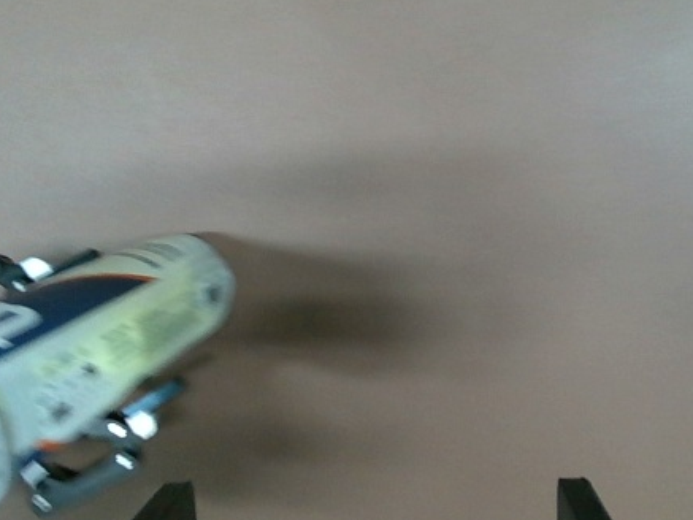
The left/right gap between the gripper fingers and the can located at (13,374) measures 14.9 centimeters to the left.
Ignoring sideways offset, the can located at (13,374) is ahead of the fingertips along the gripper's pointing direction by 8.1 centimeters.
